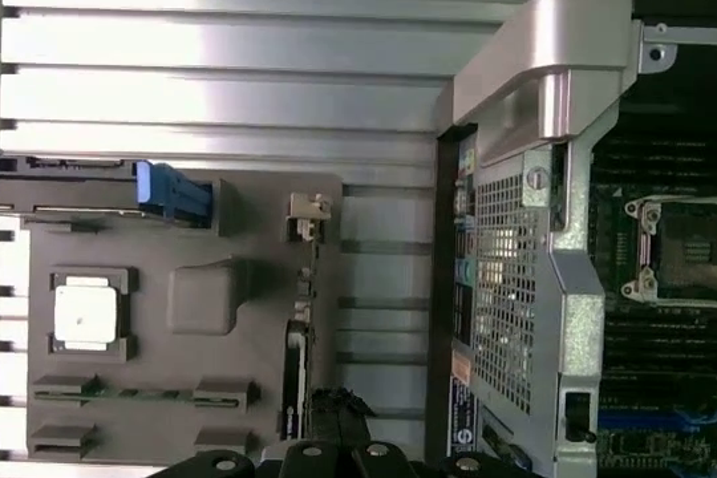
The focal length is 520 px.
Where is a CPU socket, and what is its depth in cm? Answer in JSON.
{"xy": [688, 234], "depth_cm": 35.3}
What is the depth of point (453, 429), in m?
0.360
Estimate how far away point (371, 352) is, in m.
0.377
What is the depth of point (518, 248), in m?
0.252
